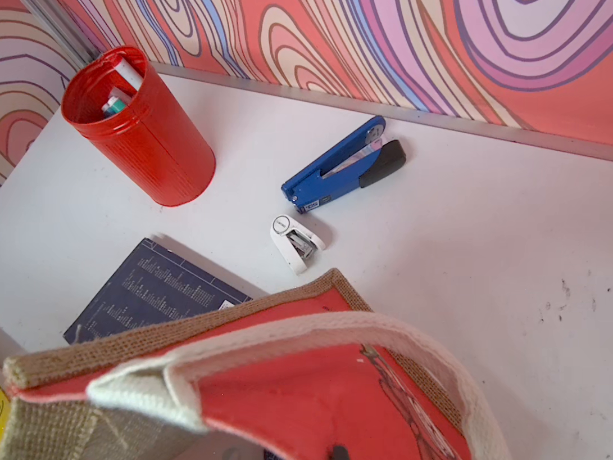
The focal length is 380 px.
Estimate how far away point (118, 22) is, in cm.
63.7
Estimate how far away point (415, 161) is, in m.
0.48
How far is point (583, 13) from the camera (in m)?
0.36
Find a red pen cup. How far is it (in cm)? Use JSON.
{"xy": [151, 139], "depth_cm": 43.2}
